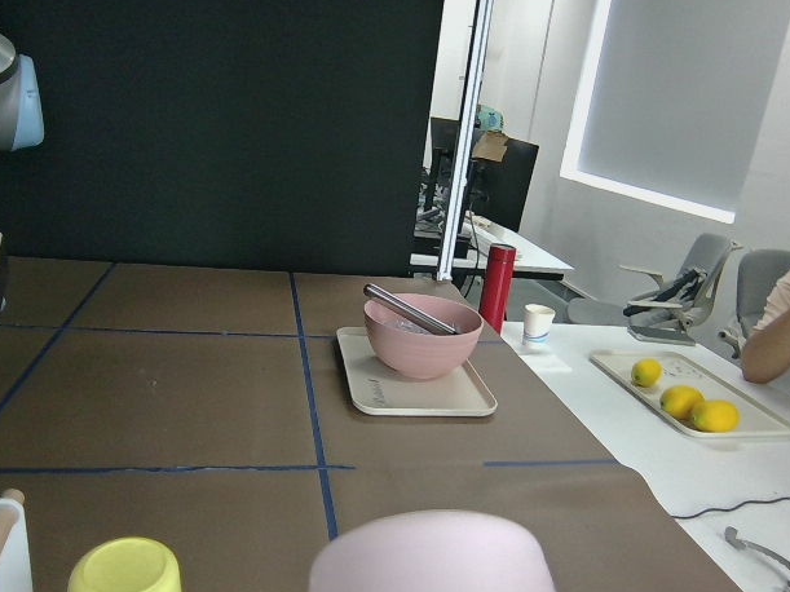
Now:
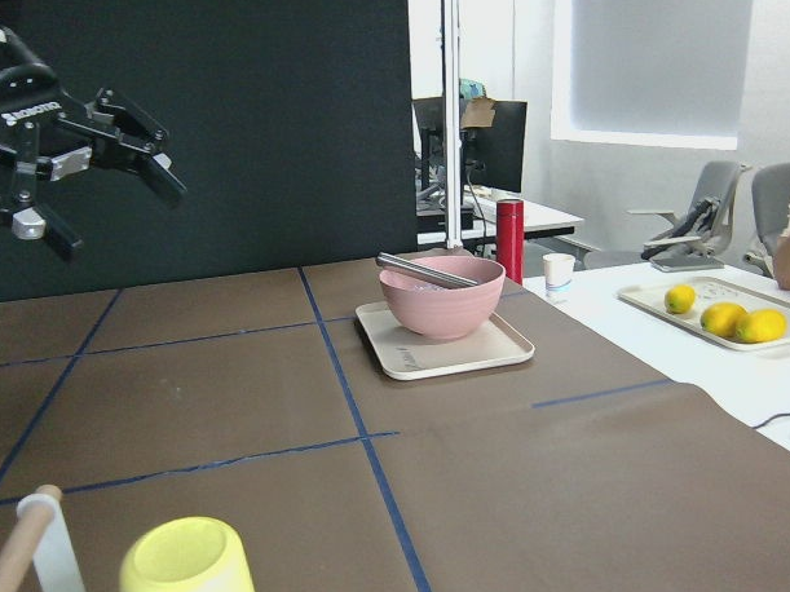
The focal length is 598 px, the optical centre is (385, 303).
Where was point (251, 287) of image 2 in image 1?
[241, 287]
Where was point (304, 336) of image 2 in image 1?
[283, 349]
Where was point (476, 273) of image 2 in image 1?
[457, 319]
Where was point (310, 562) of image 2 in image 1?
[250, 585]
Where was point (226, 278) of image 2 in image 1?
[219, 272]
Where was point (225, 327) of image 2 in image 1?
[209, 325]
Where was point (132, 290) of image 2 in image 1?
[125, 267]
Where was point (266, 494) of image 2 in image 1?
[221, 508]
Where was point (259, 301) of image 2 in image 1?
[246, 304]
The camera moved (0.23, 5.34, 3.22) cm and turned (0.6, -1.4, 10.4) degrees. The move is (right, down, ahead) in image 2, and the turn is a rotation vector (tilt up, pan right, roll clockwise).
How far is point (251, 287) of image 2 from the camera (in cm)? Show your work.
In image 1: (241, 287)
Lens distortion: small
Without the rotation = (241, 287) rotated by (-0.6, 1.4, -10.4) degrees = (256, 318)
Disparity in y = 318 − 287 = 31 px
Pixels from centre = 318 − 303 = 15 px
Depth = (focal length × move down − pixels from centre × move ahead) / disparity = (598 × 5.34 − 15 × 3.22) / 31 = (3193.32 − 48.3) / 31 = 3145.02 / 31 = 101.5 cm
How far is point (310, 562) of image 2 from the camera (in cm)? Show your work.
In image 1: (250, 585)
Lens distortion: small
Without the rotation = (250, 585) rotated by (-0.6, 1.4, -10.4) degrees = (318, 610)
Disparity in y = 610 − 562 = 48 px
Pixels from centre = 610 − 303 = 307 px
Depth = (focal length × move down − pixels from centre × move ahead) / disparity = (598 × 5.34 − 307 × 3.22) / 48 = (3193.32 − 988.54) / 48 = 2204.78 / 48 = 45.9 cm
